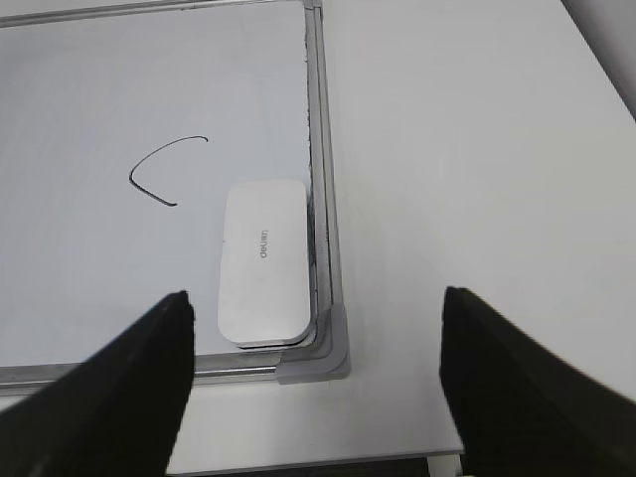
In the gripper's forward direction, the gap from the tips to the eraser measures 19.3 centimeters.
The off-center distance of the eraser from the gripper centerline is 3.2 centimeters to the left.
